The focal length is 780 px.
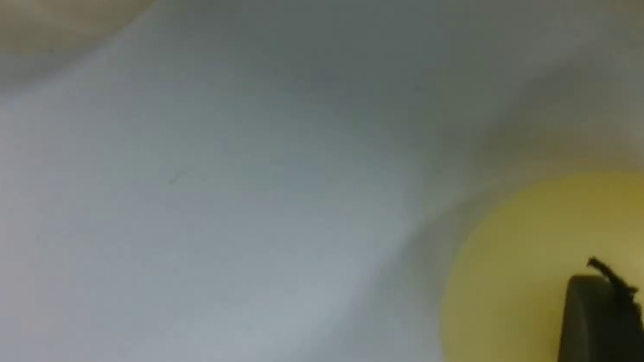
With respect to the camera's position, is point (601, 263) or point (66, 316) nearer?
point (601, 263)

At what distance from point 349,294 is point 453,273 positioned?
19mm

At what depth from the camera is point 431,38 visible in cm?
12.8

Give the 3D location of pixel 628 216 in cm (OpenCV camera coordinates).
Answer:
(4.9, 0.6, 12.2)

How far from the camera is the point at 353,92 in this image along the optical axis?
131 millimetres

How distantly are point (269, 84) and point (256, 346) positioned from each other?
1.93 inches

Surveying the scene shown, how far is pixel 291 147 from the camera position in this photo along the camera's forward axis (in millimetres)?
135

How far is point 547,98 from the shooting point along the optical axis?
0.422 ft

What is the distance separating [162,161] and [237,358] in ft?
0.129

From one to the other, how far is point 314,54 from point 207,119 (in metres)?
0.022

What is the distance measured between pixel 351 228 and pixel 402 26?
3.7 cm

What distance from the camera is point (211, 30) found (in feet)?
0.427

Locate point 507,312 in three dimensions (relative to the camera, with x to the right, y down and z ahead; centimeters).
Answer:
(3.0, 2.1, 12.6)

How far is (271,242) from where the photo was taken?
140mm

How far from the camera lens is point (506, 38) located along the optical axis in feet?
0.414

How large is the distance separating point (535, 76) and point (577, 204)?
22mm

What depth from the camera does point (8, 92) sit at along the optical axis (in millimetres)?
136

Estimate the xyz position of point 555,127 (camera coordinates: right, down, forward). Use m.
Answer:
(0.040, -0.009, 0.130)

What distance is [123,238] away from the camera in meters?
0.142

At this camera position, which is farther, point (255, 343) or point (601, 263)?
point (255, 343)
